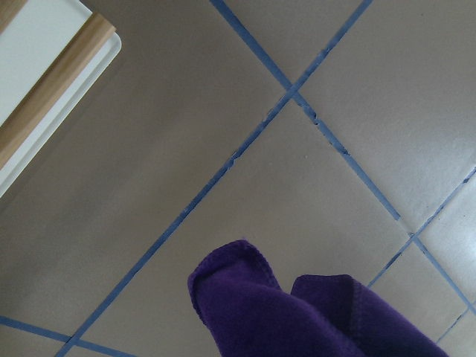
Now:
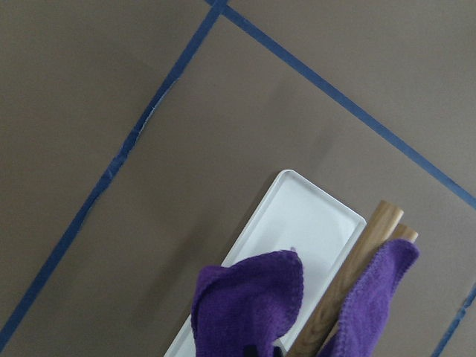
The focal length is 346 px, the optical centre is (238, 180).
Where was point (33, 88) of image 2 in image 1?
out of view
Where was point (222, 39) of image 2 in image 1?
out of view
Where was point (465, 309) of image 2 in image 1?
[235, 160]
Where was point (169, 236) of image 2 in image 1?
out of view
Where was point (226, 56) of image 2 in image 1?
out of view
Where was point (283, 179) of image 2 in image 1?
out of view
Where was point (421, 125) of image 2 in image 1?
out of view
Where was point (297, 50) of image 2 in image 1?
out of view
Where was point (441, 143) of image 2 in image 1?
out of view
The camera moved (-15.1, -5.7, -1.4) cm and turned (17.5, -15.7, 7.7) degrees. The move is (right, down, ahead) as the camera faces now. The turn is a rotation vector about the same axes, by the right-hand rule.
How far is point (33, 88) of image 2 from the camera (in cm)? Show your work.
Same point in image 1: out of view, so can't triangulate
Estimated depth ≈ 29.4 cm
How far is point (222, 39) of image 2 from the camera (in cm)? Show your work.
Same point in image 1: out of view, so can't triangulate
Estimated depth ≈ 31.9 cm
